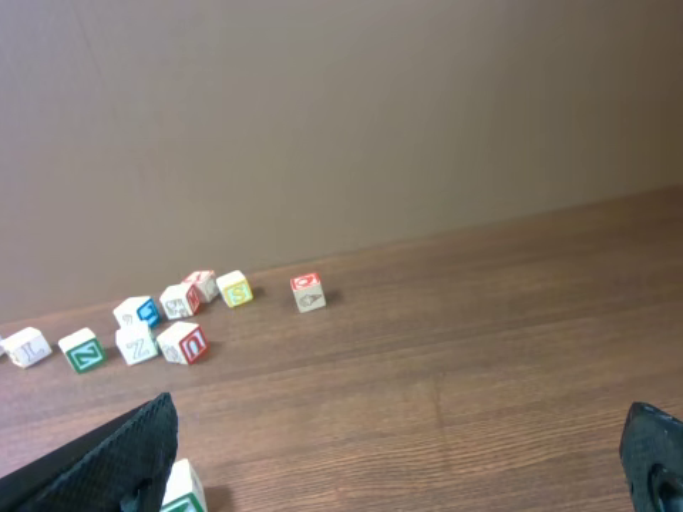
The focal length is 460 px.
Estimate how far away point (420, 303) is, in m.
0.489
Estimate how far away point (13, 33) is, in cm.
48.2
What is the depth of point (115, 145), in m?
0.542
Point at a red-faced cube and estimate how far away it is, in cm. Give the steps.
Position in the image: (181, 340)
Opposite edges: (165, 357), (201, 330)
Apparent span = √((201 - 165)² + (357 - 330)²) = 45 px
Actual span ≈ 4.3 cm
Depth = focal length · actual span / apparent span = 460 · 4.3 / 45 = 44.0 cm
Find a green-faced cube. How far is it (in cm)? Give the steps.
Position in the image: (80, 346)
Opposite edges: (73, 333), (91, 368)
Apparent span = √((91 - 73)² + (368 - 333)²) = 39 px
Actual span ≈ 4.1 cm
Depth = focal length · actual span / apparent span = 460 · 4.1 / 39 = 48.4 cm
